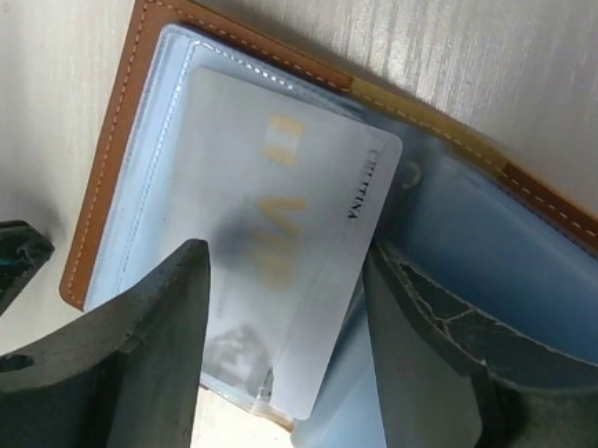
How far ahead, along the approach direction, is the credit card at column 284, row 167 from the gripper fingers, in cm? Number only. 1.0
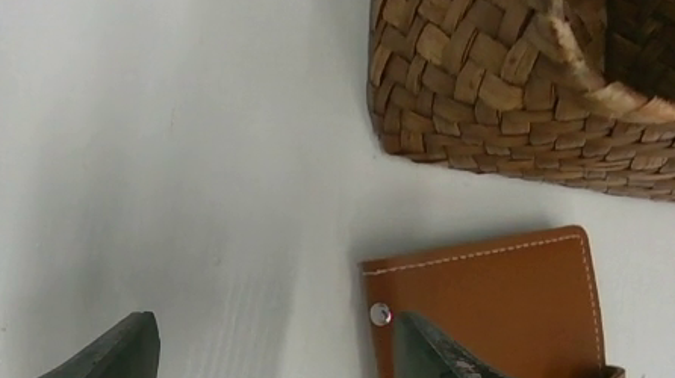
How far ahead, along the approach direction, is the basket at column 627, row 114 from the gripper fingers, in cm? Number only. 2.7
